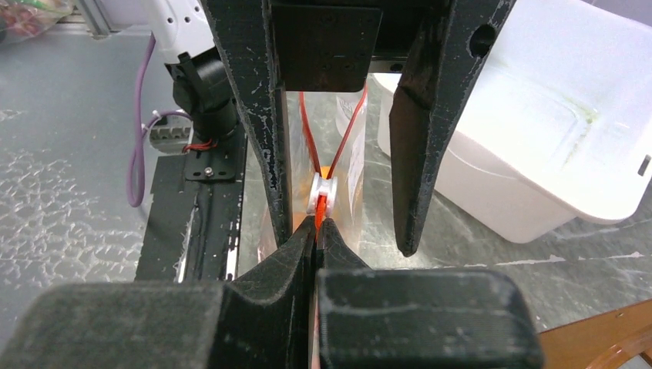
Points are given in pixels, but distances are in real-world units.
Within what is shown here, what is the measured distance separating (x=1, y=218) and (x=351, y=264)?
1.763 feet

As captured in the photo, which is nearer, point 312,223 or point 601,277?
point 312,223

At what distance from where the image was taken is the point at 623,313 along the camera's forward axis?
244 mm

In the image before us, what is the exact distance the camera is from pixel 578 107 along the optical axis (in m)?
0.601

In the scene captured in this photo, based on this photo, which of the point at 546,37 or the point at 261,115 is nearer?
the point at 261,115

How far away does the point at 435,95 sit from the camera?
105mm

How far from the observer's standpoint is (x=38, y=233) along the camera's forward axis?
41.9 centimetres

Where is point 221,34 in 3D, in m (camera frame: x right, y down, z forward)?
(-0.029, -0.042, 0.094)

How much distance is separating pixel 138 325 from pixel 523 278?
48.6 cm

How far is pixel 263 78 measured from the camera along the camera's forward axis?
0.100 meters

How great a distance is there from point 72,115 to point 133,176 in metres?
0.173

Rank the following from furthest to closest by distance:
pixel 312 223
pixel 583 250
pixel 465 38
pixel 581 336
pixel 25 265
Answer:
pixel 583 250, pixel 25 265, pixel 581 336, pixel 312 223, pixel 465 38

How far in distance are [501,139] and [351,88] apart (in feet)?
1.597

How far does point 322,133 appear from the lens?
0.537m

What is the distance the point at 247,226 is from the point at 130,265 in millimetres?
143

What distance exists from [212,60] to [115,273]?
0.276 metres

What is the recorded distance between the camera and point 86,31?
64.7cm

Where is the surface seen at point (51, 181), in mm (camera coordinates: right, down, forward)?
(-376, -4, 460)

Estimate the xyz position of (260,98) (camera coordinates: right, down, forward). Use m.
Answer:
(-0.020, -0.026, 0.103)

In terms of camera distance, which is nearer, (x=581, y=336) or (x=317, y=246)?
(x=317, y=246)

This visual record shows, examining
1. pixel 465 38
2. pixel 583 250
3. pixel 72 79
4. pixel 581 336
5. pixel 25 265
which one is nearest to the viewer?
pixel 465 38

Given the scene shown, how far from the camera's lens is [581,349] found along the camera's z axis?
0.236m

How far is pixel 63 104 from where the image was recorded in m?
0.539
